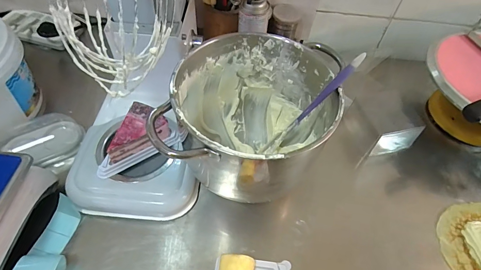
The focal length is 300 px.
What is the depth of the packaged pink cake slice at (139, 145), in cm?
51.2
